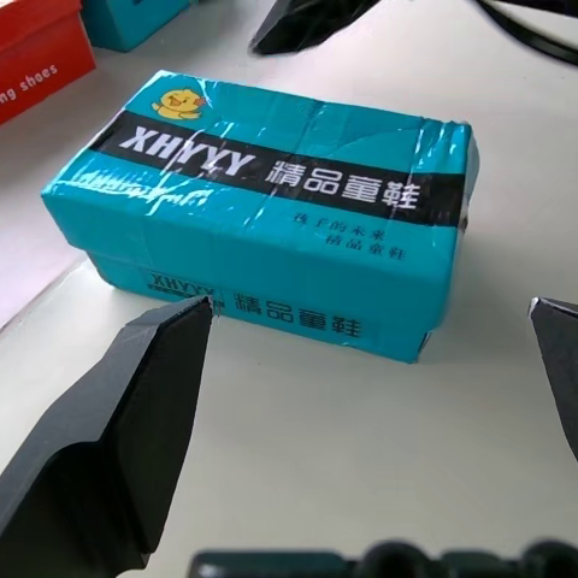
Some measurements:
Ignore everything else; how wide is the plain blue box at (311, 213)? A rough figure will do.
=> 15 centimeters.
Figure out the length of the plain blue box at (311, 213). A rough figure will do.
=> 22 centimeters.
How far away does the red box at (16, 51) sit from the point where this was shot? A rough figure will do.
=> 42 centimeters.
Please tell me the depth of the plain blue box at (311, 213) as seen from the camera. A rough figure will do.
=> 25 centimeters.
